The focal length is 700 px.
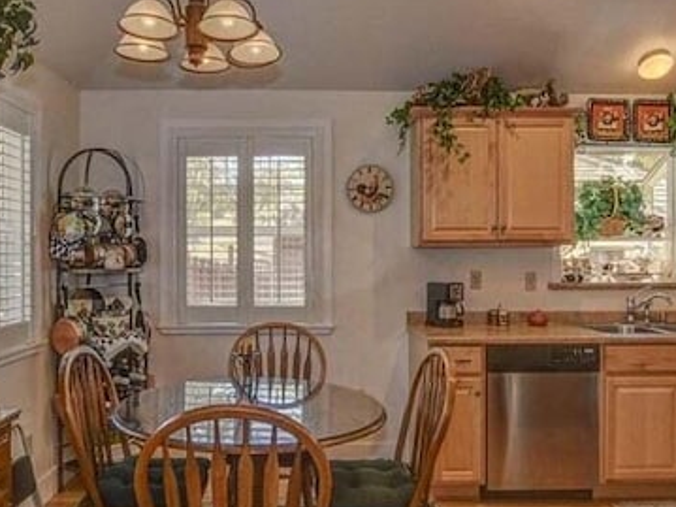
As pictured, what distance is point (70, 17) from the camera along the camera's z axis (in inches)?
139

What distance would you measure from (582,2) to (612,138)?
42.0 inches

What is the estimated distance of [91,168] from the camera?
4446 mm

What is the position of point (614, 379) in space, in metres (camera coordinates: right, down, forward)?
(1.54, 0.70, 3.98)

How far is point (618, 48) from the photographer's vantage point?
4.33 meters

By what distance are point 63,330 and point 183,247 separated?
1.04 metres

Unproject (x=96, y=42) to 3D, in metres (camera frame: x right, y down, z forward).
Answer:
(-1.40, -1.22, 3.96)

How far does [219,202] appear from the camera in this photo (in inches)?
179

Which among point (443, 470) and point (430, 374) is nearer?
point (430, 374)

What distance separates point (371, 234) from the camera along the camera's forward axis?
462cm

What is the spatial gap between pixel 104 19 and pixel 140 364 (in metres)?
1.95

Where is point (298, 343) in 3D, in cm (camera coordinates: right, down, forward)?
(-21, 48, 367)

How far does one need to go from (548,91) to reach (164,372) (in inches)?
119

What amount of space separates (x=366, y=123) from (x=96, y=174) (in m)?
1.79

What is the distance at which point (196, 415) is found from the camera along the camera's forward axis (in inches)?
69.5

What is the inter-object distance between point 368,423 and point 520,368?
5.46 feet

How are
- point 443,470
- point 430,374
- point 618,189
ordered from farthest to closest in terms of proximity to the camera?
point 618,189, point 443,470, point 430,374

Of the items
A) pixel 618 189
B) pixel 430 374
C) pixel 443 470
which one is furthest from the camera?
pixel 618 189

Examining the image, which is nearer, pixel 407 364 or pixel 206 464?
pixel 206 464

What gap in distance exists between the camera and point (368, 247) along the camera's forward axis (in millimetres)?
4623

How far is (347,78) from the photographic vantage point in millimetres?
4469

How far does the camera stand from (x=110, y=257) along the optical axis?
391cm

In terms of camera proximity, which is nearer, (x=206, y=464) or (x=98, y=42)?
(x=206, y=464)
